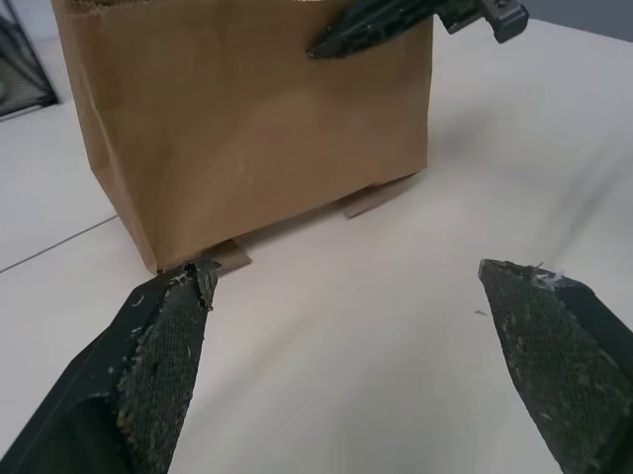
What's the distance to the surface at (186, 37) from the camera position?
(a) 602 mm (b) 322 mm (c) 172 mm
c
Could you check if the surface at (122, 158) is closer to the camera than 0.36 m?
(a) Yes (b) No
a
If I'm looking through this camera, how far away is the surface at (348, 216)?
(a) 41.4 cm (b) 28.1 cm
b
